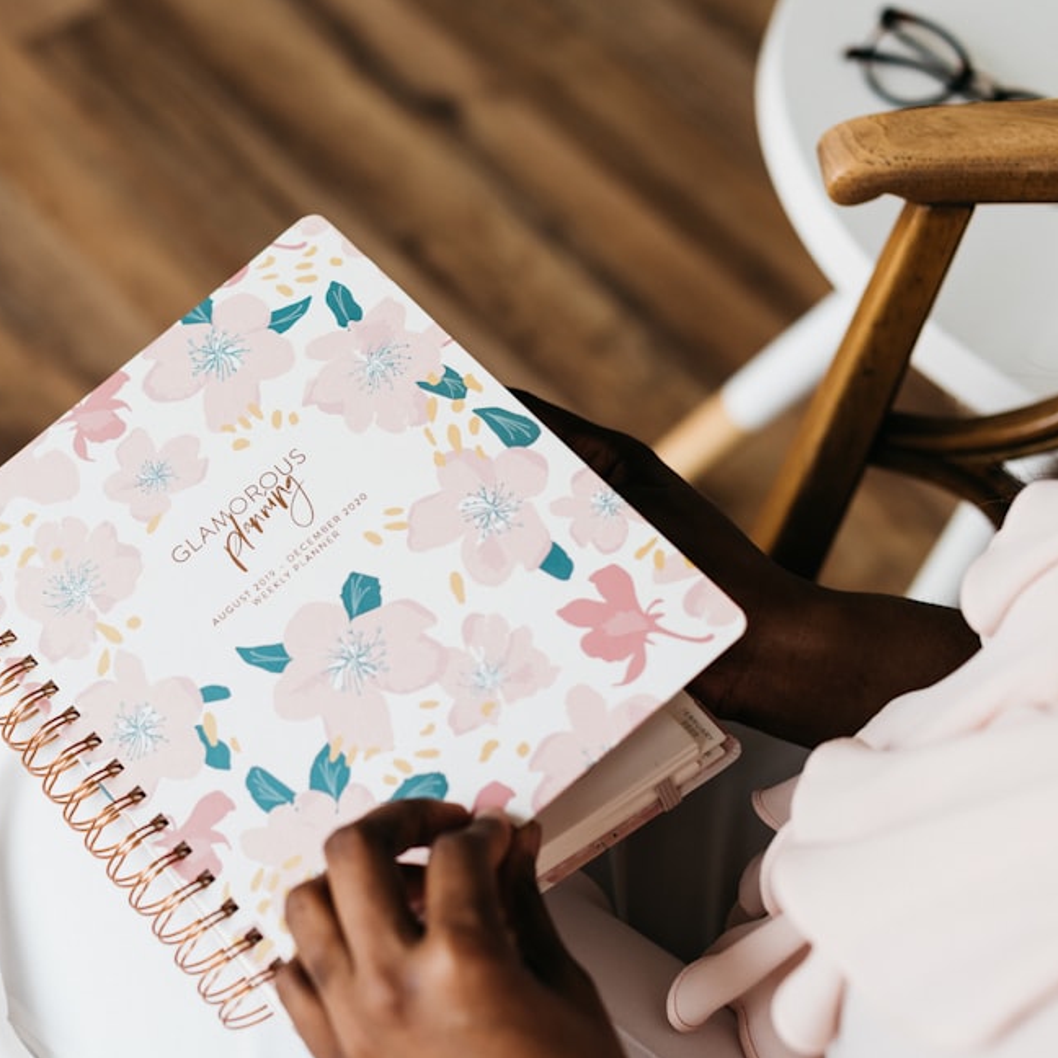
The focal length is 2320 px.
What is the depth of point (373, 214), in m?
1.551
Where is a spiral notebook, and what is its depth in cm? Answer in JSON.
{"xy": [312, 609], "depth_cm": 76.3}
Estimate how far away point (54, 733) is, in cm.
77.2
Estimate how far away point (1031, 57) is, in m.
1.159
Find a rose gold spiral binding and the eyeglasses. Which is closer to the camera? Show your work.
Rose gold spiral binding: pixel (77, 794), depth ~ 76.0 cm
Eyeglasses: pixel (923, 64), depth ~ 115.2 cm
Compare the depths: 76.0 < 115.2
Answer: rose gold spiral binding
